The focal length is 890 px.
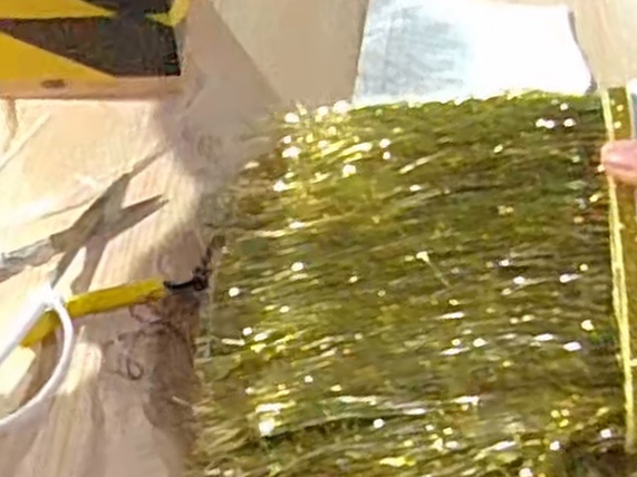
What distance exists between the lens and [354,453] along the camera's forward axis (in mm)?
342

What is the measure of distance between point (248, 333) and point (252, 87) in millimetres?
169

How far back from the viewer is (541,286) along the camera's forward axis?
1.211ft

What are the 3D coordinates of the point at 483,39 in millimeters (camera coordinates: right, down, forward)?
(95, -115, 502)

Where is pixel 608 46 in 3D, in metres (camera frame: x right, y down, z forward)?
(0.171, -0.114, 0.512)

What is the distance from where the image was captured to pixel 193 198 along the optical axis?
1.462 ft

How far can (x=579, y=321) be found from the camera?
36.0cm

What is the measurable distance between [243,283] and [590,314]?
142 mm

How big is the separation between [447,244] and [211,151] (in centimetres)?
14.9

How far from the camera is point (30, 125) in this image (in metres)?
0.470

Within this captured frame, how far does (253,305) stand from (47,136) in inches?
6.60

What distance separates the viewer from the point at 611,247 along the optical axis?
0.366 m

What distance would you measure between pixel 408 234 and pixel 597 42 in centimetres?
21.9

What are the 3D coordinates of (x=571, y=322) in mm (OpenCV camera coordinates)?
(101, 32, 359)

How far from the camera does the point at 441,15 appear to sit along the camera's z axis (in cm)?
51.2

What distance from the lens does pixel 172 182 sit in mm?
452

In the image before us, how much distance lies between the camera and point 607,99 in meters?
0.387

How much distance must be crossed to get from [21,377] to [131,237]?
0.080 meters
